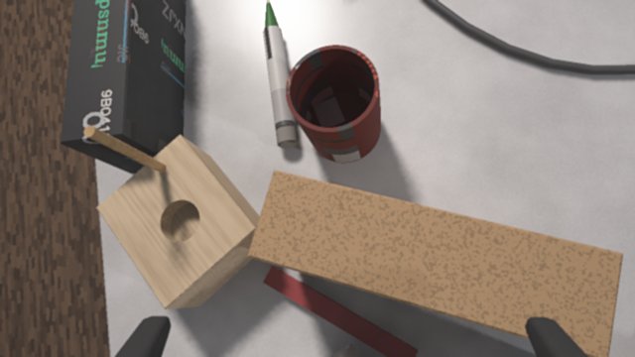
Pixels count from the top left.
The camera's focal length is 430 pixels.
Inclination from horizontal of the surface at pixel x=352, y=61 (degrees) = 90
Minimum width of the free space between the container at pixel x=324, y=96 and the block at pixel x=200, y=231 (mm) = 45
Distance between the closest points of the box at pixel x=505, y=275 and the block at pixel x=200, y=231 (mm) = 14
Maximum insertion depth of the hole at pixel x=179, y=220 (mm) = 10
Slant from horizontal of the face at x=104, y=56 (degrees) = 0
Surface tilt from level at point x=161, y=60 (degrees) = 90
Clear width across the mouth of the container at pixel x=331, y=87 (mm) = 37
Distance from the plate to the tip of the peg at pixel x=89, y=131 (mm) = 51
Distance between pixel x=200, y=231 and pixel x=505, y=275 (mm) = 127
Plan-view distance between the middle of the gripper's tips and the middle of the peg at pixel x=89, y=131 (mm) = 114
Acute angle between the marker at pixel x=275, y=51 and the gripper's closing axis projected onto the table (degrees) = 81
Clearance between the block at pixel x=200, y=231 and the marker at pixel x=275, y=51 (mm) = 32
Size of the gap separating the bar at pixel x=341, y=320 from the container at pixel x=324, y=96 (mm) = 62
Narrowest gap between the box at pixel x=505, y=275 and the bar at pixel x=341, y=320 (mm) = 5
